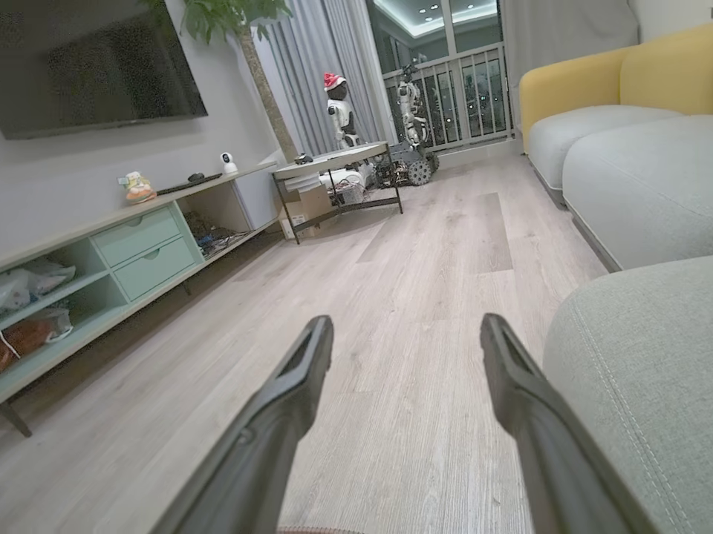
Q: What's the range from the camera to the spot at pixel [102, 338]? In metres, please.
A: 1.85 meters
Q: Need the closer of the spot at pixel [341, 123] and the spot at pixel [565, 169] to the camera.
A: The spot at pixel [565, 169]
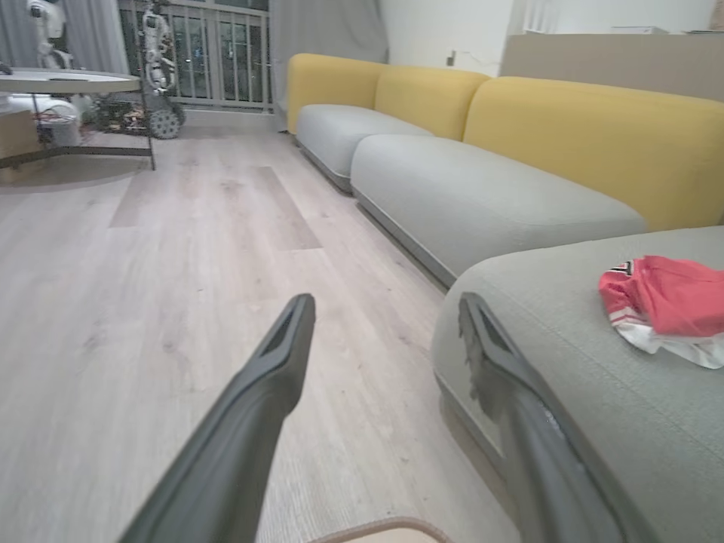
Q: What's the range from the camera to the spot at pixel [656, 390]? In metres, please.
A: 0.38 meters
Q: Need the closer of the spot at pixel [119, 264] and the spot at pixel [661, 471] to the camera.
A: The spot at pixel [661, 471]
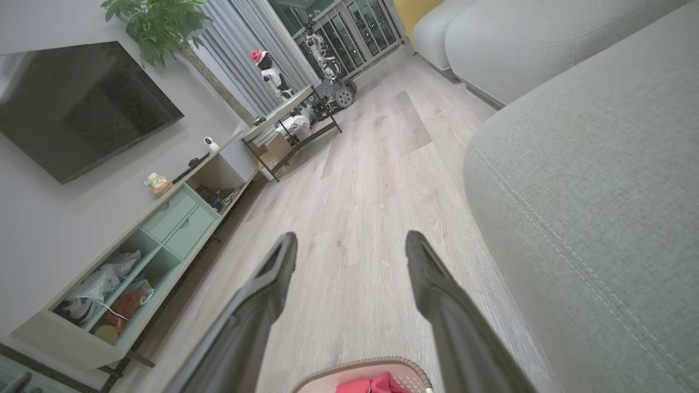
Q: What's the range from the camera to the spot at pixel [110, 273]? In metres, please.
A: 1.34 meters
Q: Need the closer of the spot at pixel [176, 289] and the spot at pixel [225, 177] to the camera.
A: The spot at pixel [176, 289]
